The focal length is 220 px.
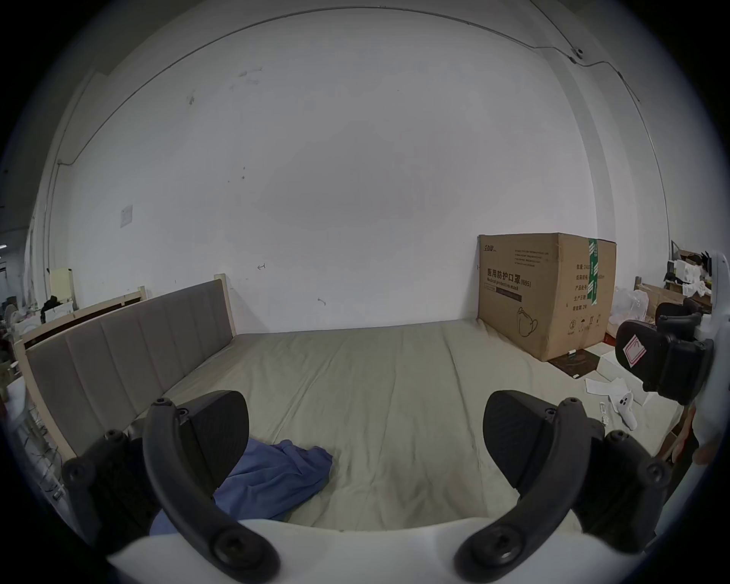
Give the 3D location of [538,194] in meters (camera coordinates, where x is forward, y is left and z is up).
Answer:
(1.019, -1.129, 0.646)

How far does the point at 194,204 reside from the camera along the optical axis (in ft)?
3.361

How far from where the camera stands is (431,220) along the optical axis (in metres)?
1.090

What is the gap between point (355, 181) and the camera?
3.418ft

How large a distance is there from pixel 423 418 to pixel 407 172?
1117 millimetres

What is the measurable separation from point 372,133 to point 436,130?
14.62 inches

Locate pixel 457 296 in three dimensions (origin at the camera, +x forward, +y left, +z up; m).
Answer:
(1.180, -0.531, -0.021)

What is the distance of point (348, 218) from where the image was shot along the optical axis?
3.556 feet

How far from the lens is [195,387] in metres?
0.611

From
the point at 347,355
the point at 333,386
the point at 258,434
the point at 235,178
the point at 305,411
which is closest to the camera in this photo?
the point at 258,434

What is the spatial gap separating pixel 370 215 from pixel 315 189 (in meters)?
0.328

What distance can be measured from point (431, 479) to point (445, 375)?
0.399 meters

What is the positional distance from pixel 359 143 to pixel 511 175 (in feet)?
3.083

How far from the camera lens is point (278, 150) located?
988 mm

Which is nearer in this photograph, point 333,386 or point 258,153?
point 333,386

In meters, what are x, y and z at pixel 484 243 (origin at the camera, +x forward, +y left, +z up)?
(1.082, -0.670, 0.282)

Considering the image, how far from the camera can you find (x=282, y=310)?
1174 millimetres

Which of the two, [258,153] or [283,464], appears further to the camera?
[258,153]

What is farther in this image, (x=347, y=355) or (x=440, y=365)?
(x=347, y=355)

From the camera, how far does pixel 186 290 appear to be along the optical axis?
784mm

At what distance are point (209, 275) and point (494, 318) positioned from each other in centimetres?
167.9

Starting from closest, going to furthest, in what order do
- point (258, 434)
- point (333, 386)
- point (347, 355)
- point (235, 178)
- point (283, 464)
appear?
point (283, 464)
point (258, 434)
point (333, 386)
point (347, 355)
point (235, 178)

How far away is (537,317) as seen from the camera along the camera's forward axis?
27.00 inches
